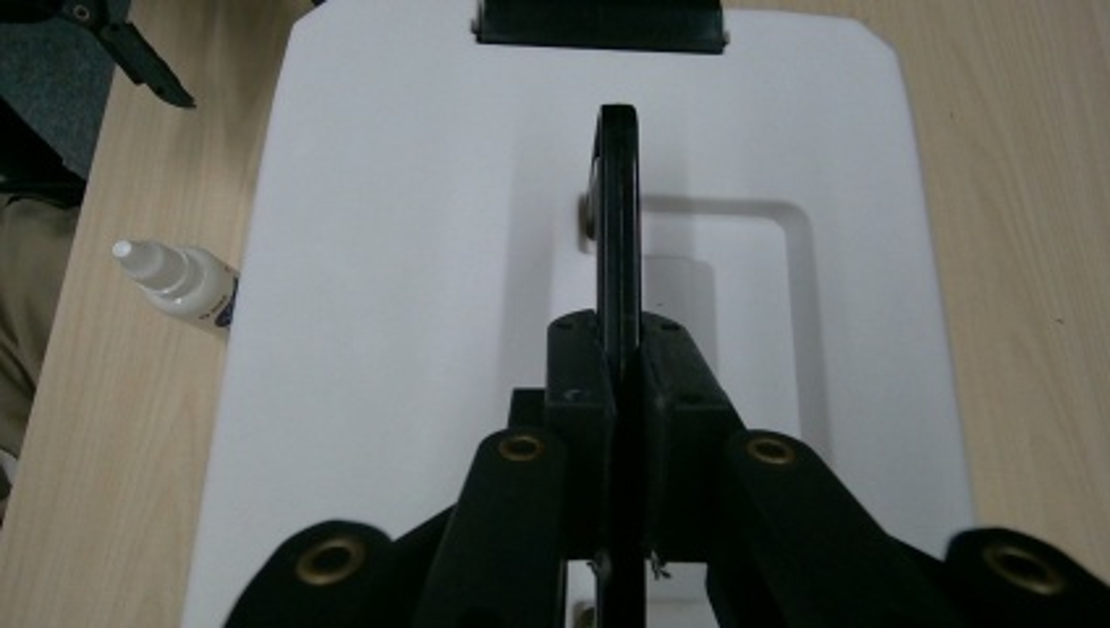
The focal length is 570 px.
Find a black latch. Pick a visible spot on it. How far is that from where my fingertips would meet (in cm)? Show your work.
Where the fingertips would meet: pixel (599, 347), depth ~ 11.2 cm
Black latch: pixel (642, 32), depth ~ 15.4 cm
Ahead = object depth - fingertip depth = 15.4 - 11.2 = 4.2 cm
Right of the fingertips ~ 1.5 cm
Down from the fingertips ~ -8.3 cm
Distance = sqrt(ahead**2 + right**2 + down**2) = sqrt(4.2**2 + 1.5**2 + (-8.3)**2) = 9.4 cm
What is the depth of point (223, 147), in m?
0.305
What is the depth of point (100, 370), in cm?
27.4
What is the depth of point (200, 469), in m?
0.263
